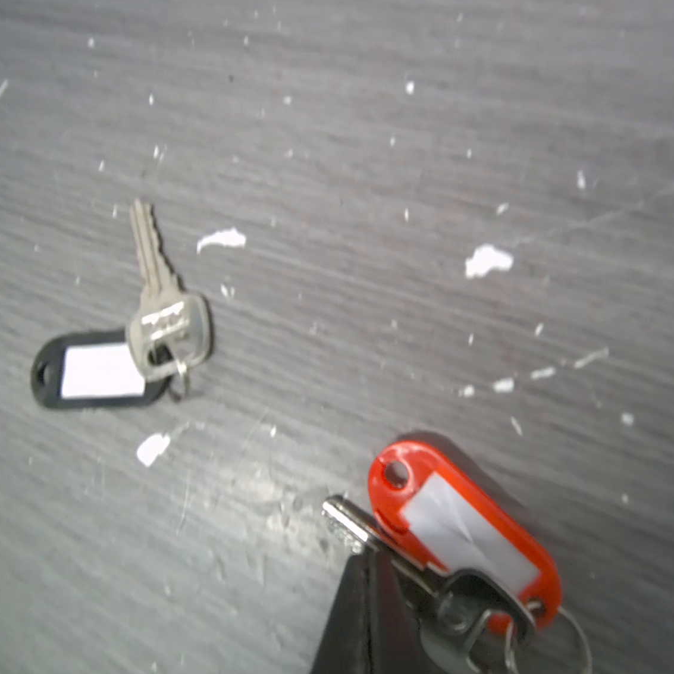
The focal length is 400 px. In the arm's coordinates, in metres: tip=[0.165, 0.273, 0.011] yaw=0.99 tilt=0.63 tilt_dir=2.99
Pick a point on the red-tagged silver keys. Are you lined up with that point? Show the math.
Red-tagged silver keys: pixel (460, 529)
Going straight down, the gripper lands at: (379, 570)
Offset right in the image ≈ 0.020 m
Offset up in the image ≈ 0.013 m
Image right, in the arm's axes = (cos(yaw), sin(yaw)) = (cos(0.99), sin(0.99)) = (0.549, 0.836)
Image up, in the arm's axes = (-sin(yaw), cos(yaw)) = (-0.836, 0.549)
Move = offset right * image right + offset up * image up = 0.020 * (0.549, 0.836) + 0.013 * (-0.836, 0.549) = (0.000, 0.024) m
New position = tip + move = (0.165, 0.273) + (0.000, 0.024) = (0.165, 0.297) m
Length of the move = sqrt(0.000^2 + 0.024^2) = 0.024 m
Lined up (within 0.02 m)? 0.024 >= 0.02, so no
